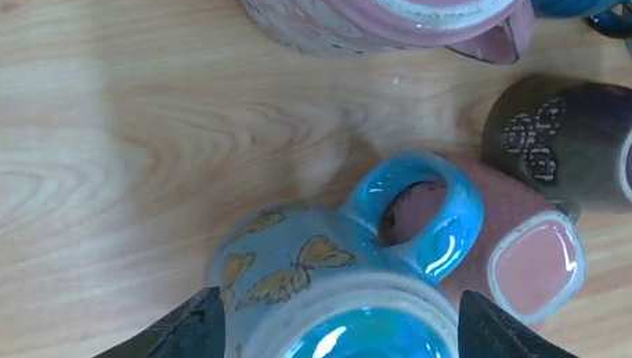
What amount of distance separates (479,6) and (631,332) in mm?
279

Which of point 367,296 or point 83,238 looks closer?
point 367,296

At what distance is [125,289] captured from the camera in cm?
27.7

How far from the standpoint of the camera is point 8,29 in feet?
0.82

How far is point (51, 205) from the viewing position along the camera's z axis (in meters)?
0.26

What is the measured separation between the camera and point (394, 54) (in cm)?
29.1

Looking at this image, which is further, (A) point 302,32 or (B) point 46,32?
(B) point 46,32

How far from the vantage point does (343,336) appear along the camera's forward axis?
0.587ft

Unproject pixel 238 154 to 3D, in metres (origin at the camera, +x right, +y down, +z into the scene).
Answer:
(-0.035, -0.011, 0.281)

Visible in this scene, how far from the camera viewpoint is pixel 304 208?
258mm

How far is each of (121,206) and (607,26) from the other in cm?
24.9

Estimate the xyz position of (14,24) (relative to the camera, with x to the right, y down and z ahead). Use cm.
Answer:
(-12.1, -6.2, 25.1)

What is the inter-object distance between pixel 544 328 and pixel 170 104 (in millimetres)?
242

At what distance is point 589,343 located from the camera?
1.147 ft

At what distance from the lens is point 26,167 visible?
260 mm

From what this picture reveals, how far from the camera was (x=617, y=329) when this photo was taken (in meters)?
0.35

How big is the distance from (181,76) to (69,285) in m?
0.11

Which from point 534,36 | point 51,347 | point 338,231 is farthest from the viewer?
point 534,36

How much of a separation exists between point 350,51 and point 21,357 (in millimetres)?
200

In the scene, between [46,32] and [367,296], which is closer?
[367,296]

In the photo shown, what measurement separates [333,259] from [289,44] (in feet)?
0.36

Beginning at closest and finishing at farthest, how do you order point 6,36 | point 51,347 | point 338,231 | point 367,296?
point 367,296, point 338,231, point 6,36, point 51,347

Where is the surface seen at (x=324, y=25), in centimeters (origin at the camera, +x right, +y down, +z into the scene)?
(0.3, -4.8, 19.4)
